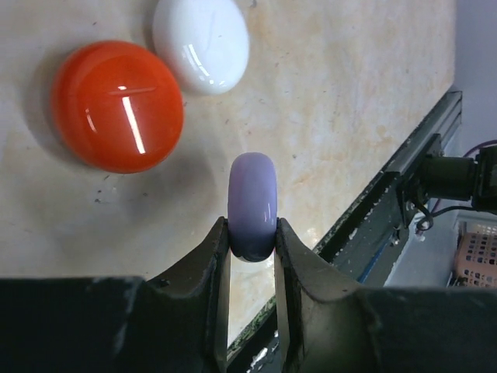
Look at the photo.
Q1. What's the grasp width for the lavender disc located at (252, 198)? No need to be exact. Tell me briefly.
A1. The lavender disc located at (252, 198) is roughly 2 cm across.

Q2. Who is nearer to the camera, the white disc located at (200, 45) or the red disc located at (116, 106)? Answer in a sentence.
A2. In the comparison between the white disc located at (200, 45) and the red disc located at (116, 106), the closer to the camera is the red disc.

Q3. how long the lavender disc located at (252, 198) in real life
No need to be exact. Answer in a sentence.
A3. The object referred to as the lavender disc located at (252, 198) is roughly 5 cm long.

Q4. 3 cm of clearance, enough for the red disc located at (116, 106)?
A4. No.

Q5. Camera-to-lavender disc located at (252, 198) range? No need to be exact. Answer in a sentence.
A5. The lavender disc located at (252, 198) lies at roughly 12 cm from the camera.

